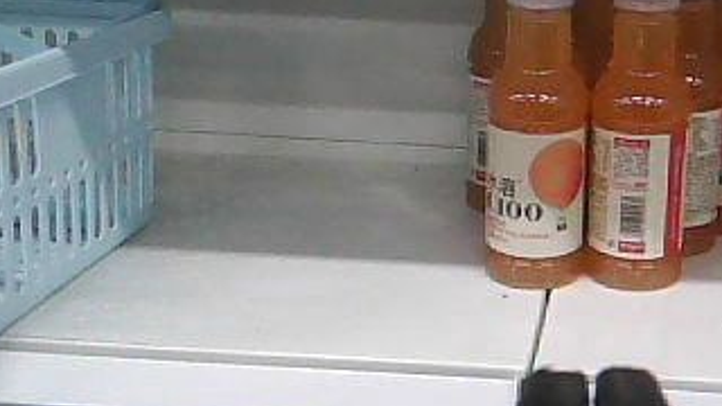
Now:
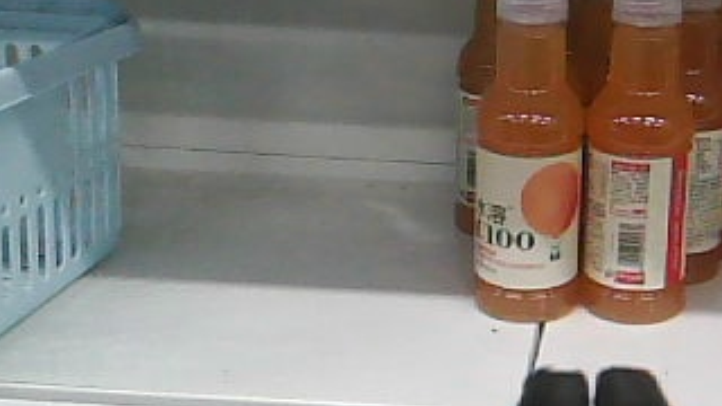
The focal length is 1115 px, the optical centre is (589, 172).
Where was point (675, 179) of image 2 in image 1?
[673, 155]
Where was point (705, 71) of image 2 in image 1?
[702, 55]
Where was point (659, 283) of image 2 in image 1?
[659, 252]
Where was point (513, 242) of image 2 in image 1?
[522, 213]
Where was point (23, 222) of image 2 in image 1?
[67, 192]
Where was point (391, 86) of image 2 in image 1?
[404, 73]
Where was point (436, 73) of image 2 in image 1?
[449, 60]
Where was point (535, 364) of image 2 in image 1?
[543, 325]
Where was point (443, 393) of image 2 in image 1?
[458, 350]
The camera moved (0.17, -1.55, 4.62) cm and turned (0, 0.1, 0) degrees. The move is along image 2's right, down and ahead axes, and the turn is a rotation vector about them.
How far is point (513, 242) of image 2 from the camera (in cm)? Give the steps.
In image 1: (522, 213)
Lens distortion: small
Without the rotation = (522, 213) rotated by (0, -0.1, 0) degrees = (520, 213)
Shift in y = 213 - 242 = -29 px
Pixels from centre = 213 - 172 = 41 px
Depth = (focal length * move down - pixels from centre * move ahead) / shift = (1115 * (-1.55) - 41 * 4.62) / (-29) = (-1728.25 - 189.42) / (-29) = -1917.67 / (-29) = 66.1 cm
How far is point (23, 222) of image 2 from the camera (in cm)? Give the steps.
In image 1: (67, 192)
Lens distortion: small
Without the rotation = (67, 192) rotated by (0, -0.1, 0) degrees = (65, 192)
Shift in x = 65 - 23 = 42 px
Pixels from centre = 65 - 589 = -524 px
Depth = (focal length * move right - pixels from centre * move ahead) / shift = (1115 * 0.17 - (-524) * 4.62) / 42 = (189.55 - (-2420.88)) / 42 = 2610.43 / 42 = 62.2 cm
